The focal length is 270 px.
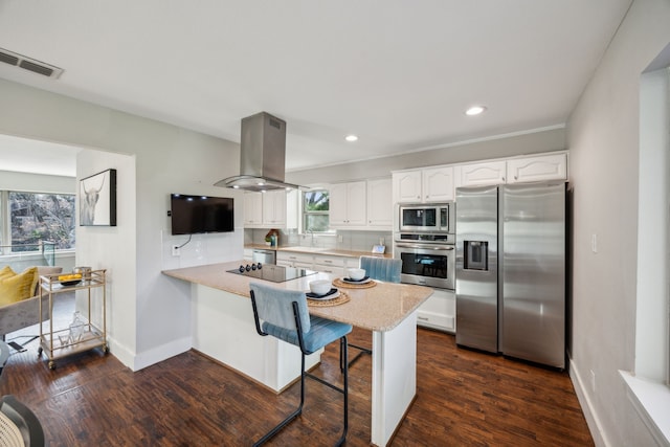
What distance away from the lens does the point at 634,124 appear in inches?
49.1

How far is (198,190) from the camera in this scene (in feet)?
10.0

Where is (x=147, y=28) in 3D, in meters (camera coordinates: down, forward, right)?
(-1.01, 1.42, -0.98)

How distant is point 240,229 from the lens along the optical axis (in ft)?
11.5

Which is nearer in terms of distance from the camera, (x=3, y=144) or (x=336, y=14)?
(x=336, y=14)

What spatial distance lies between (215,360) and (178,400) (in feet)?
1.88

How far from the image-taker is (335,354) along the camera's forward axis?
9.15ft

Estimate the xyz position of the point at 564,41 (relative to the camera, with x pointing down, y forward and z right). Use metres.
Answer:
(-1.02, 1.53, 1.29)

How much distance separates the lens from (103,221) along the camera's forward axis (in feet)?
9.54

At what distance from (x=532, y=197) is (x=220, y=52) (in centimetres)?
287

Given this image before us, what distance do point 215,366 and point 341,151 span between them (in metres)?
3.02

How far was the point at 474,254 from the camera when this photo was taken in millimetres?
2971

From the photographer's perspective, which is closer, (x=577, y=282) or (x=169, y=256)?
(x=577, y=282)

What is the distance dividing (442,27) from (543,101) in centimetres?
148

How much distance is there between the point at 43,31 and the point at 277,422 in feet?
8.78

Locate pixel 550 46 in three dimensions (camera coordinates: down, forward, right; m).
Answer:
(-1.02, 1.58, 1.24)

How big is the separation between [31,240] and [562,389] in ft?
28.3

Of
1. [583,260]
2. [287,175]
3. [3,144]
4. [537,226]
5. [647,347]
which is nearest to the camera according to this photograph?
[647,347]

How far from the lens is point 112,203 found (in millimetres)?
2789

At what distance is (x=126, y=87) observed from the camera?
203cm

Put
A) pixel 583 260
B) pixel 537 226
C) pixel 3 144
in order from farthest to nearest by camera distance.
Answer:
pixel 3 144, pixel 537 226, pixel 583 260

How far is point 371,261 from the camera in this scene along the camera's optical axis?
2.68 m
